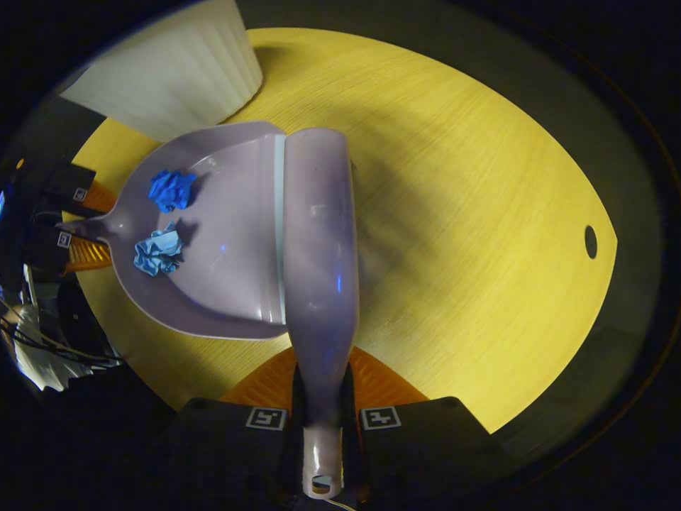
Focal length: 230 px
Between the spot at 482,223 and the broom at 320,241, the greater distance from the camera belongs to the spot at 482,223.
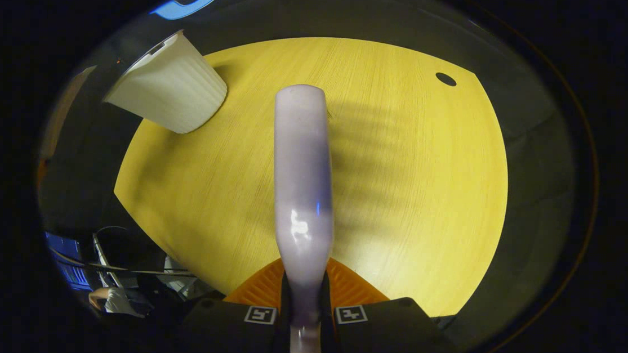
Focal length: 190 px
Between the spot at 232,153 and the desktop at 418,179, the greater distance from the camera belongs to the spot at 232,153.
